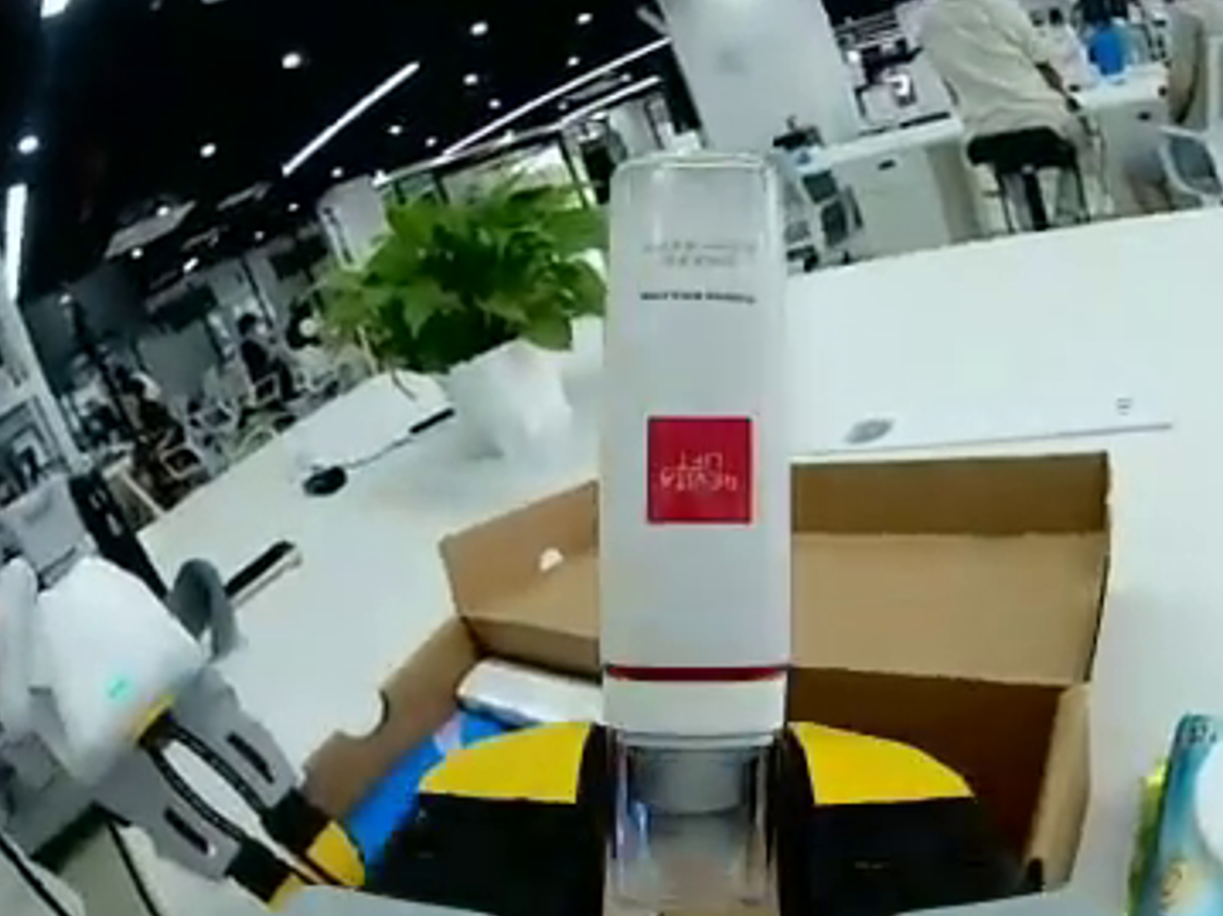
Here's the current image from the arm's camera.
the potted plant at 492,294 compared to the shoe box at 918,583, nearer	the shoe box
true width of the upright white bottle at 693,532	3 cm
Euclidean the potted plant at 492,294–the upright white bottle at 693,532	70 cm
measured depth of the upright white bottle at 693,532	10 cm
